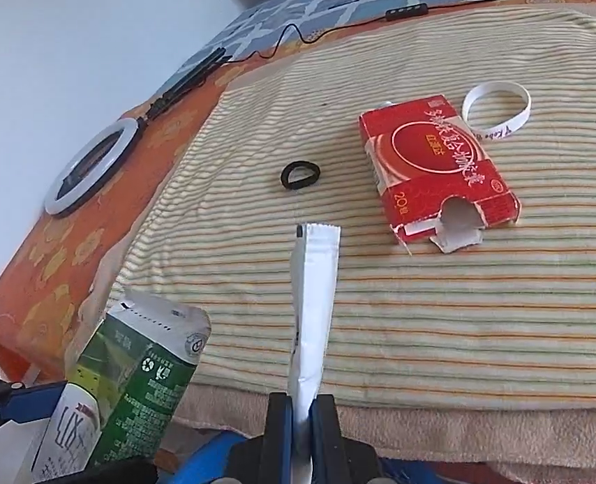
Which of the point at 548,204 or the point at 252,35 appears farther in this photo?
the point at 252,35

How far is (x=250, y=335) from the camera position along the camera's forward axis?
0.291 metres

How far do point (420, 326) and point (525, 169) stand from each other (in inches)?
5.67

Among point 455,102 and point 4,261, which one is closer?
point 455,102

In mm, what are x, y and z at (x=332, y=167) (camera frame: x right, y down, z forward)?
(30, -67, 376)

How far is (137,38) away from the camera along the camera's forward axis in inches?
42.48

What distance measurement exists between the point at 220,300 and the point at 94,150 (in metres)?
0.680

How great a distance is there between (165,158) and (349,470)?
611 millimetres

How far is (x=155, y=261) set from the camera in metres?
0.400

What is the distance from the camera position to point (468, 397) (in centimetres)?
19.1

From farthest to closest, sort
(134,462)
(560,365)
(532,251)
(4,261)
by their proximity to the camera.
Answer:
1. (4,261)
2. (532,251)
3. (560,365)
4. (134,462)

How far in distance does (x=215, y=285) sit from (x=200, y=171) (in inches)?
7.86

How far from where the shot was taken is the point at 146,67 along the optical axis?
1113mm

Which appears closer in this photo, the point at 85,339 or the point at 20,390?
the point at 20,390

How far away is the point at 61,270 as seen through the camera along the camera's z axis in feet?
1.857

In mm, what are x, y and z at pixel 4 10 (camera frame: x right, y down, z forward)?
(-678, -575, 728)

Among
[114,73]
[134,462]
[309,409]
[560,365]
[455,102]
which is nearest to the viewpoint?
[309,409]

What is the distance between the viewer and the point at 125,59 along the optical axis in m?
1.049

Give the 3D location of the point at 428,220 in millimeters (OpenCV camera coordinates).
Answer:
(82, -14, 260)

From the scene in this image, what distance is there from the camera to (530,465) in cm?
16.3

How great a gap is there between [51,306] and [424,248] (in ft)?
1.601

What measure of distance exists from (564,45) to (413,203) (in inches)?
11.28

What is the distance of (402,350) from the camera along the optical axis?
0.756 ft
